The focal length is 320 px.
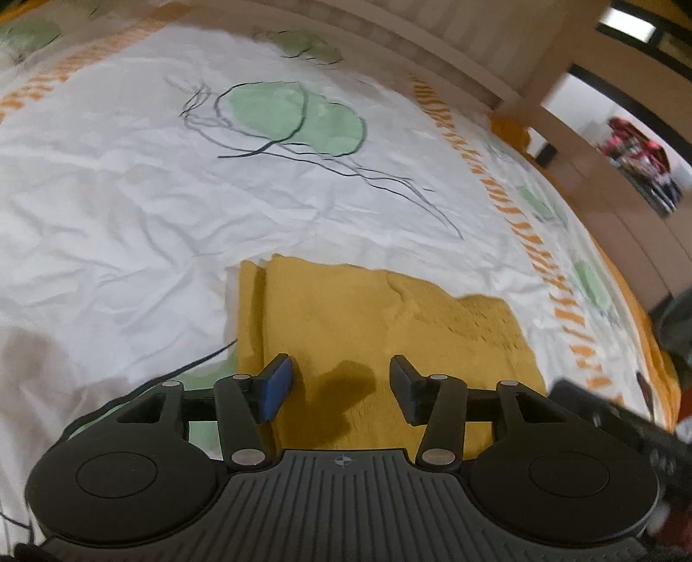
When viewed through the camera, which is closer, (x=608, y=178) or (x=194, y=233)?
(x=194, y=233)

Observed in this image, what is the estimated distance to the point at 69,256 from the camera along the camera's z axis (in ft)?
0.498

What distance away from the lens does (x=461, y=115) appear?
868 mm

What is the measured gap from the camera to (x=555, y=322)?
357mm

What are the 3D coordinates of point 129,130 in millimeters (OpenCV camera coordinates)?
(-226, -167, 255)

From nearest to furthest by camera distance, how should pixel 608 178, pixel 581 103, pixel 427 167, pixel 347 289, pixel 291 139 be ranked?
pixel 347 289, pixel 291 139, pixel 427 167, pixel 608 178, pixel 581 103

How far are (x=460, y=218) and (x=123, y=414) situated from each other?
16.68 inches

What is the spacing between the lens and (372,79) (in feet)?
2.514

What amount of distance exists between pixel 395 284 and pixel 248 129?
0.902 feet

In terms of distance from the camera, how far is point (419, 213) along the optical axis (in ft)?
1.195

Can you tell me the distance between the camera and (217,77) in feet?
1.398

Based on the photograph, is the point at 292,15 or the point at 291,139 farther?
the point at 292,15

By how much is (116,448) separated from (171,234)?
184 millimetres

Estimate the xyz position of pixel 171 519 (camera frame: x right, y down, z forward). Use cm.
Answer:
(-2.9, 4.0, 3.9)

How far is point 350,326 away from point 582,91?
173.7cm

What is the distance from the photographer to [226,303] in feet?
0.624

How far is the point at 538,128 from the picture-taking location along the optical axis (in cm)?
100.3

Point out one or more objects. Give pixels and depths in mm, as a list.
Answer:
- white printed sheet [108, 208]: 188 mm
- small mustard-yellow knit garment [380, 328]: 194 mm
